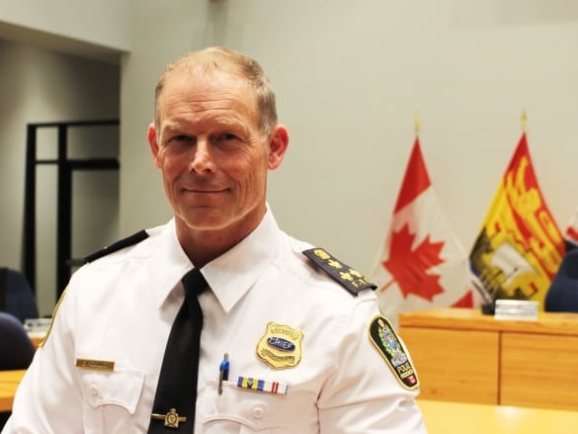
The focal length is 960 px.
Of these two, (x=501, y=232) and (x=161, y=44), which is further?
(x=161, y=44)

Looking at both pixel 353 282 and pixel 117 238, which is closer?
pixel 353 282

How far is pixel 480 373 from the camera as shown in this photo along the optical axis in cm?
468

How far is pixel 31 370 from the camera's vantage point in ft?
5.36

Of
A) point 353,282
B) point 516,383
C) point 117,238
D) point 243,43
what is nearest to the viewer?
point 353,282

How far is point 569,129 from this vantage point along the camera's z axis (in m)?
6.54

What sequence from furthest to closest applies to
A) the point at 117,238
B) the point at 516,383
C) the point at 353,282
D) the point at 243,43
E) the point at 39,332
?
the point at 117,238 > the point at 243,43 > the point at 39,332 > the point at 516,383 > the point at 353,282

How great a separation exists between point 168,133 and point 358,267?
5.78 m

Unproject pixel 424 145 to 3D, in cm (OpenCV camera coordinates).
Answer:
(98, -51, 694)

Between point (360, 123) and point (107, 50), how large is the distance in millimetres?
2329

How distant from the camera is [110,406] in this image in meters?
1.50

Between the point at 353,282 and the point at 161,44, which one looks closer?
the point at 353,282

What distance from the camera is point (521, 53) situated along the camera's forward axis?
263 inches

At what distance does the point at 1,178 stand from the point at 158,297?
856 cm

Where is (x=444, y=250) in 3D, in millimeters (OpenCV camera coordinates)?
(1064, 230, 6596)

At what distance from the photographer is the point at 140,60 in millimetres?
8067

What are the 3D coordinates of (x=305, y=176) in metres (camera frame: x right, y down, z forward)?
(0.13, -0.31, 7.37)

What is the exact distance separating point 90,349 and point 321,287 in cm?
39

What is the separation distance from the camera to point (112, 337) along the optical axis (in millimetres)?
1548

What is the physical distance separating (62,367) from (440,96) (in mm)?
5634

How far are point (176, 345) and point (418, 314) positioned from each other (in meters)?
3.48

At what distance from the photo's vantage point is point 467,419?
105 inches

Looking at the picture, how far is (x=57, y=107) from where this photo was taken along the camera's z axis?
9854mm
